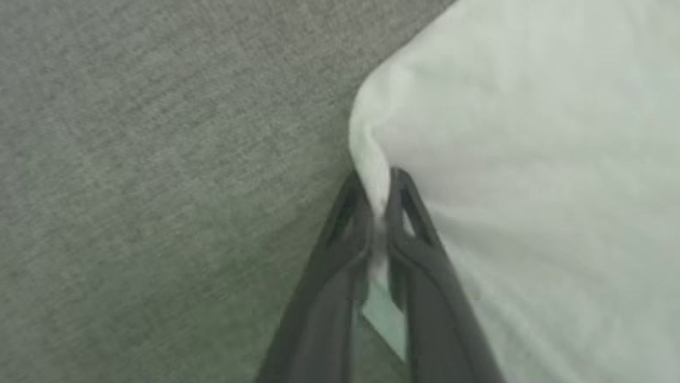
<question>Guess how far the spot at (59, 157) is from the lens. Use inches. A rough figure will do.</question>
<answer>roughly 4 in</answer>
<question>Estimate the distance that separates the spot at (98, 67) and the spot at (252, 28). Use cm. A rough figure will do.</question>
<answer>roughly 3 cm</answer>
